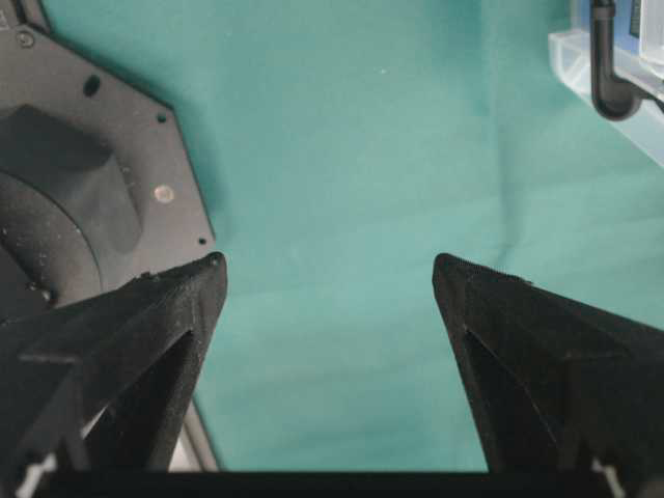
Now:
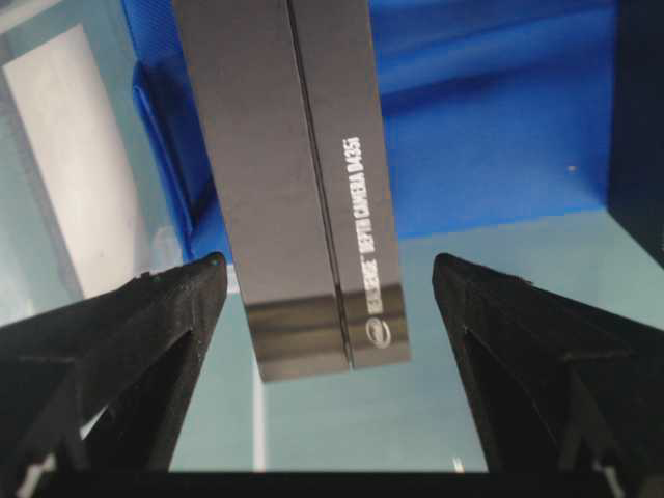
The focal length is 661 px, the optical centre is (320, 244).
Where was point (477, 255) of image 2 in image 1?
out of view
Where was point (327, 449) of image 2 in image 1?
[640, 264]
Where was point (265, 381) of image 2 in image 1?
out of view
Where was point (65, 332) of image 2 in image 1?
on the gripper
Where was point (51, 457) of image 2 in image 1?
on the gripper
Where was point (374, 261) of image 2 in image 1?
out of view
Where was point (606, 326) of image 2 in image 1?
on the gripper
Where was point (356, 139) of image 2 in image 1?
out of view
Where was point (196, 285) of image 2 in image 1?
on the gripper
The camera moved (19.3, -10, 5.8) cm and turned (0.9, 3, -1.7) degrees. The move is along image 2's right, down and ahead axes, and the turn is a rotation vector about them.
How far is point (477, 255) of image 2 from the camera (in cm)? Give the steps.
Same point in image 1: out of view, so can't triangulate
Depth ≈ 29.7 cm
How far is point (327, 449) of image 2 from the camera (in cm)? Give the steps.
Same point in image 1: (640, 264)
Lens distortion: small
Corrected for the turn = (640, 264) rotated by (-0.9, -3, 1.7) degrees = (598, 283)
Parallax in x = 598 - 327 = 271 px
Pixels from centre = 598 - 320 = 278 px
Depth = (focal length * move right - pixels from centre * move ahead) / parallax = (661 * 19.3 - 278 * 5.8) / 271 = (12757.3 - 1612.4) / 271 = 11144.9 / 271 = 41.1 cm
